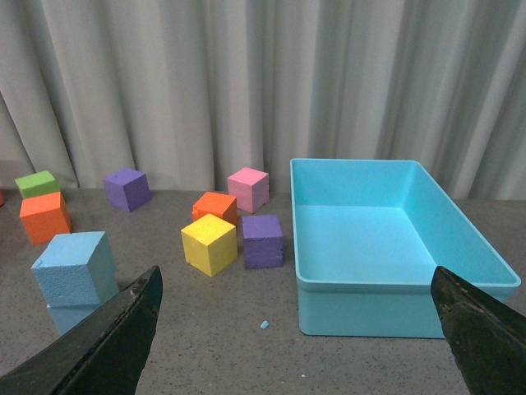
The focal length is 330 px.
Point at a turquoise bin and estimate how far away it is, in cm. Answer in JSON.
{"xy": [394, 317], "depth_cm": 37.0}
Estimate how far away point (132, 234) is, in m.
0.586
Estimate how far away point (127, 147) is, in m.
0.684
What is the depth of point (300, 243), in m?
0.558
